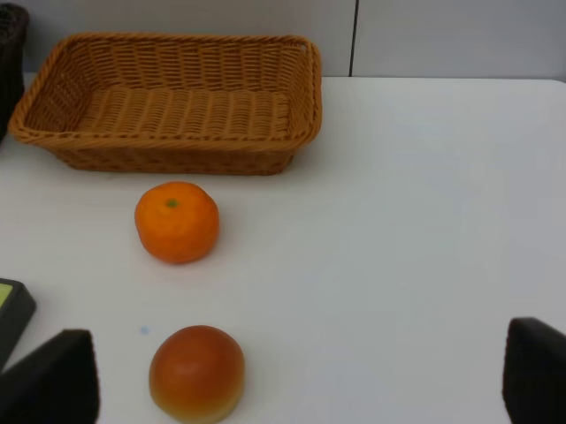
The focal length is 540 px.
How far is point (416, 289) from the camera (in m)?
0.461
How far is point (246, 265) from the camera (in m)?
0.479
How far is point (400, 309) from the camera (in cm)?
44.7
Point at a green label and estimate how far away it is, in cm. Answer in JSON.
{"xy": [4, 289], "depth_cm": 41.8}
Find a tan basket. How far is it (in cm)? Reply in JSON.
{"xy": [117, 102], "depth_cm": 65.2}
